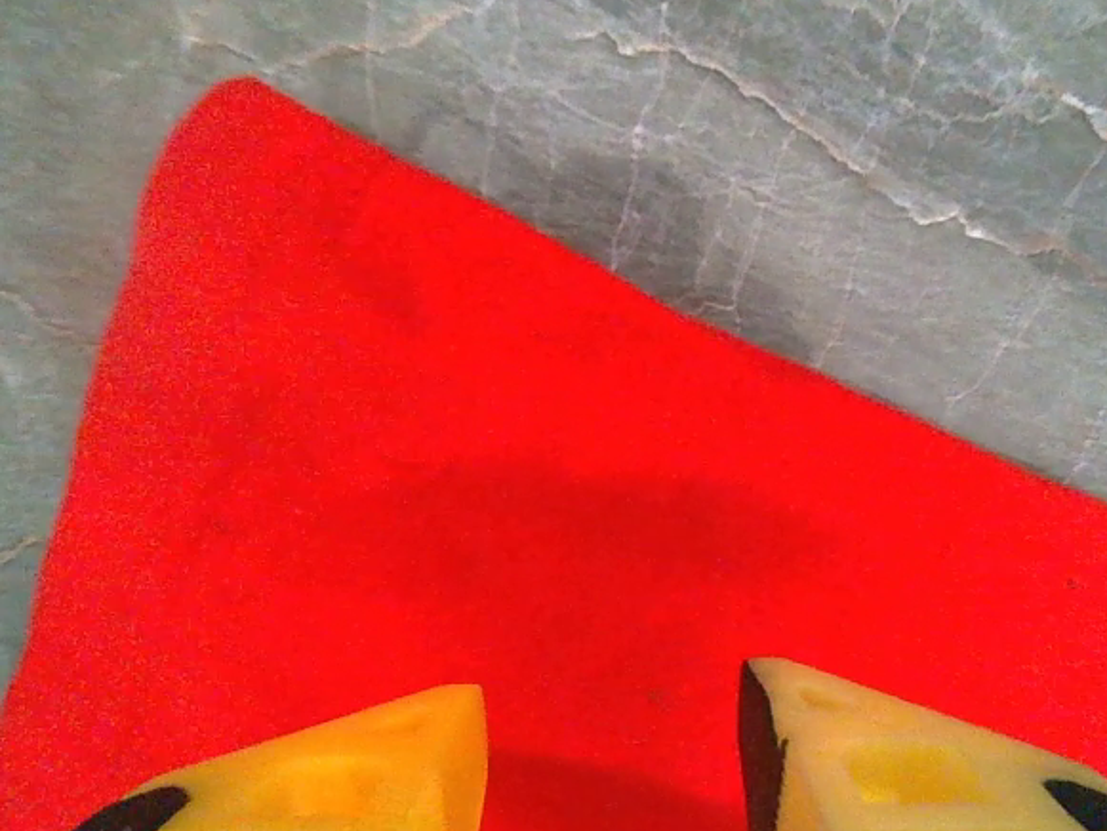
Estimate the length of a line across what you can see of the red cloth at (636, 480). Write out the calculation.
True size ≈ 15.4 cm
Edges: (71, 476), (1054, 484)
Apparent size = √((1054 - 71)² + (484 - 476)²) = 983 px
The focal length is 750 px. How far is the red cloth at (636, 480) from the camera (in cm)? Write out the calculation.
Distance from the camera = focal length · true size / apparent size = 750 · 15.4 / 983 = 11.7 cm
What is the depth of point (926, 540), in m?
0.119
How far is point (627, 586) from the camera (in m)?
0.120
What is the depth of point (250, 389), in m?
0.112
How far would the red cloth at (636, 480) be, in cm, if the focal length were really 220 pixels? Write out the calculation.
Distance from the camera = focal length · true size / apparent size = 220 · 15.4 / 983 = 3.4 cm
